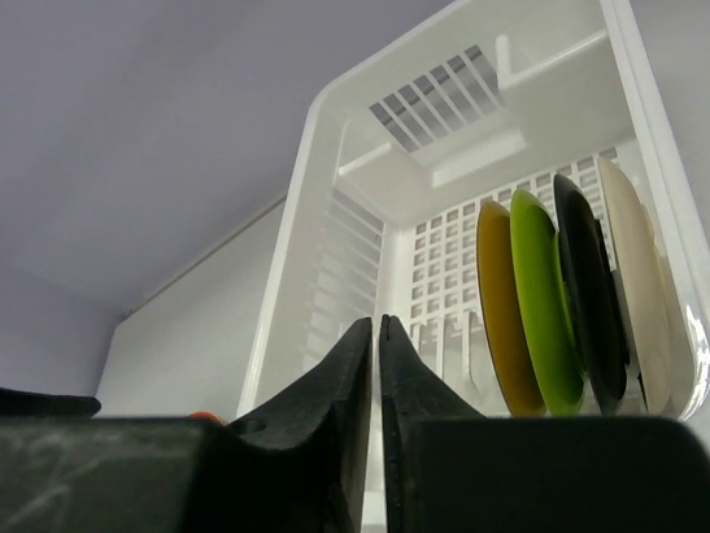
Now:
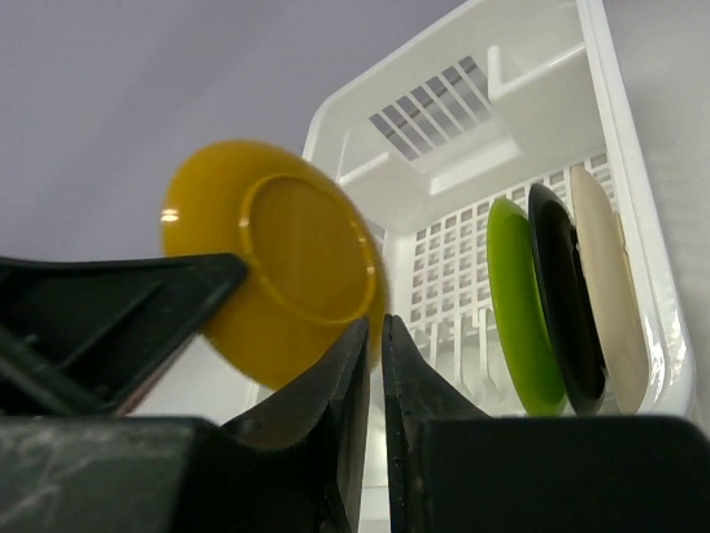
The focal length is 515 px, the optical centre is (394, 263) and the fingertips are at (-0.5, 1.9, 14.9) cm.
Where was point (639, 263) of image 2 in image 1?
[678, 255]
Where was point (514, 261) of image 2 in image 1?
[535, 254]
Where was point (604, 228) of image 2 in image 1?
[636, 219]
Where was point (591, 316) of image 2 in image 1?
[618, 311]
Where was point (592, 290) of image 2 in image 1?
[627, 283]
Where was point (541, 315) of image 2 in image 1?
[565, 309]
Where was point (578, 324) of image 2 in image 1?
[606, 319]
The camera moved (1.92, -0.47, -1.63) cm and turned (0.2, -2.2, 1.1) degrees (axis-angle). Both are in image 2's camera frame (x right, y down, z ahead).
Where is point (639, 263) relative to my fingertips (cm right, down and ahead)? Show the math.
Match in image 1: (678, 255)
Lens distortion: small
With the camera's turn undone = (678, 255) rotated by (-0.2, 2.2, -1.1) degrees = (704, 251)
Disparity in x = 704 - 639 = 65 px
Pixels from centre = 704 - 394 = 310 px
Depth = (focal length * move right - pixels from centre * move ahead) / disparity = (515 * 1.92 - 310 * (-1.63)) / 65 = (988.8 - (-505.3)) / 65 = 1494.1 / 65 = 23.0 cm
Right of the camera = (x - centre x) * depth / focal length = (639 - 394) * 23.0 / 515 = 10.9 cm
Down from the camera = (y - centre y) * depth / focal length = (263 - 263) * 23.0 / 515 = 0.0 cm
Offset = (right, down, depth) - fingertips = (10.9, 0.0, 23.0) - (-0.5, 1.9, 14.9) = (11.4, -1.9, 8.1) cm
Is that point where the fingertips would close? no
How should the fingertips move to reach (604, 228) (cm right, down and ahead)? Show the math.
Match in image 1: (636, 219)
Lens distortion: small
With the camera's turn undone = (636, 219) rotated by (-0.2, 2.2, -1.1) degrees = (660, 215)
Disparity in x = 660 - 604 = 56 px
Pixels from centre = 660 - 394 = 266 px
Depth = (focal length * move right - pixels from centre * move ahead) / disparity = (515 * 1.92 - 266 * (-1.63)) / 56 = (988.8 - (-433.58)) / 56 = 1422.38 / 56 = 25.4 cm
Right of the camera = (x - centre x) * depth / focal length = (604 - 394) * 25.4 / 515 = 10.4 cm
Down from the camera = (y - centre y) * depth / focal length = (228 - 263) * 25.4 / 515 = -1.7 cm
Offset = (right, down, depth) - fingertips = (10.4, -1.7, 25.4) - (-0.5, 1.9, 14.9) = (10.9, -3.6, 10.5) cm
Is that point where the fingertips would close? no
